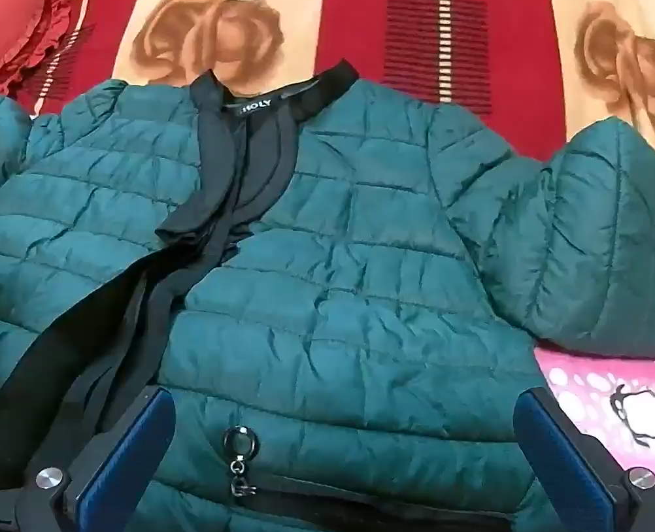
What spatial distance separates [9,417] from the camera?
0.122 meters

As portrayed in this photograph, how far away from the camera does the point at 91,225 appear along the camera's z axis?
25.4 cm

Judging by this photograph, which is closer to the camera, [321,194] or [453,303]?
[453,303]

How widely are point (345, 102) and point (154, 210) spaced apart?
193 millimetres

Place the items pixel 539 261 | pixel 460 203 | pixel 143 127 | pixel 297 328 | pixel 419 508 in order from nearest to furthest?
pixel 419 508, pixel 297 328, pixel 539 261, pixel 460 203, pixel 143 127

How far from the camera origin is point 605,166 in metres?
0.220

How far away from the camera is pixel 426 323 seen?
0.219 metres

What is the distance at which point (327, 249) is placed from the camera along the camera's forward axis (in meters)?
0.265

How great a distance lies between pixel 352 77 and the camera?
14.28 inches

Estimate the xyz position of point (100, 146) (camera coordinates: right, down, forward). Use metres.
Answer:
(-0.211, -0.112, 0.321)

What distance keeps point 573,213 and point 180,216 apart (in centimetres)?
26.8

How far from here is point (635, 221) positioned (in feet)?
0.694

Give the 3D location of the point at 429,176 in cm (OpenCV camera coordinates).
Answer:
(8.0, -7.1, 30.7)

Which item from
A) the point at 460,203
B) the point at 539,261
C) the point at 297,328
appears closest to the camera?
the point at 297,328

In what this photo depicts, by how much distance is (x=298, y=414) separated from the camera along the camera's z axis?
160mm

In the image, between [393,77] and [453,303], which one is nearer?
[453,303]

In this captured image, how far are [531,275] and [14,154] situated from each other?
0.438 metres

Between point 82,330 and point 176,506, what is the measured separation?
9.6 cm

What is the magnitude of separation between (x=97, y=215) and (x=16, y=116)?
0.626 ft

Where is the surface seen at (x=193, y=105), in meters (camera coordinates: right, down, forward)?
(-0.136, -0.163, 0.372)

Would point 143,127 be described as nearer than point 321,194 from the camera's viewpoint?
No

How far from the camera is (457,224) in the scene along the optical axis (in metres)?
0.280

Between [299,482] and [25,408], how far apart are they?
0.402ft
